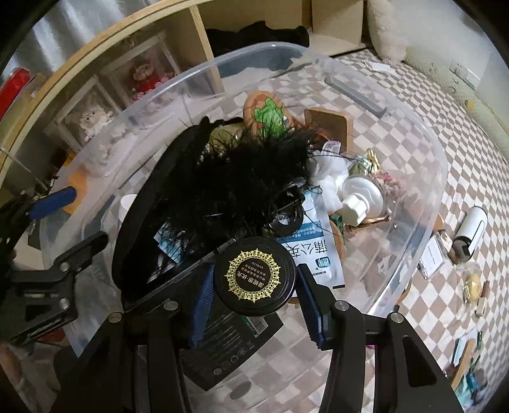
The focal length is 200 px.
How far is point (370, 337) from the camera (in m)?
0.062
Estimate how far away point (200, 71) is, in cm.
16.0
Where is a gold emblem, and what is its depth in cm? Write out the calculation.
Pixel: (254, 278)
Opposite edges: (228, 282), (280, 267)
Apparent size = √((280 − 228)² + (282 − 267)²) = 54 px
Physical size ≈ 3.1 cm
Depth = focal length × physical size / apparent size = 200 × 3.1 / 54 = 11.5 cm
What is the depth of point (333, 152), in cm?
17.6
